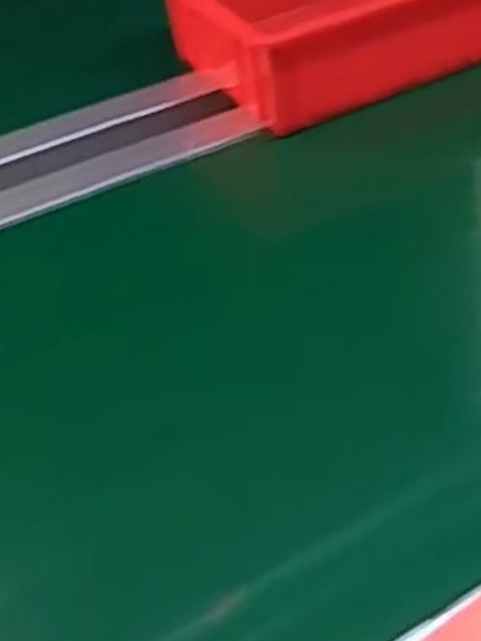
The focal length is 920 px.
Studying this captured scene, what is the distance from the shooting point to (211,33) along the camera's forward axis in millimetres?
779

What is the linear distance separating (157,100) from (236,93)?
6.7 cm

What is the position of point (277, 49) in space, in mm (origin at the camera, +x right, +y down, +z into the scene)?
(28, -198, 665)

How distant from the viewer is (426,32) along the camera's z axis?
70.6 centimetres

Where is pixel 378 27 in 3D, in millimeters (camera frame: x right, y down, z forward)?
(104, -221, 679)

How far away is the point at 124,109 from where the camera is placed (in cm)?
76.4

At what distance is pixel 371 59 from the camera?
0.693m

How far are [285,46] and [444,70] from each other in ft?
0.496

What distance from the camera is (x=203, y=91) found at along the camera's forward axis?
75.5 centimetres

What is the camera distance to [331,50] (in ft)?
2.221

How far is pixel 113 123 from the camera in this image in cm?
75.5

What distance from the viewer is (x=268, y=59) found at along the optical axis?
669 mm

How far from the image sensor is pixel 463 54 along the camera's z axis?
736mm

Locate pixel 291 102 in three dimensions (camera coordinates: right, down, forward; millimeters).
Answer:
(39, -168, 699)
